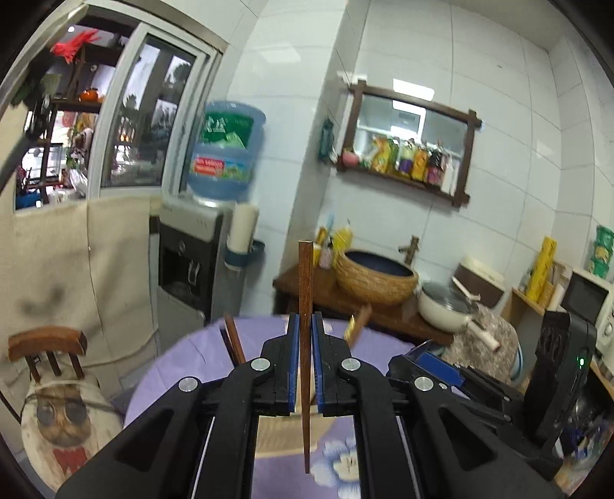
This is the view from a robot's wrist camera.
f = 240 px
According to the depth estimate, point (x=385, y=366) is 56.1 cm from the camera.
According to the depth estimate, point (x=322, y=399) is 6.5 cm from the camera.
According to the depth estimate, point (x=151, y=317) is 94.5 cm from the camera.
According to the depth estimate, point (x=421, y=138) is 104.0 cm from the camera.
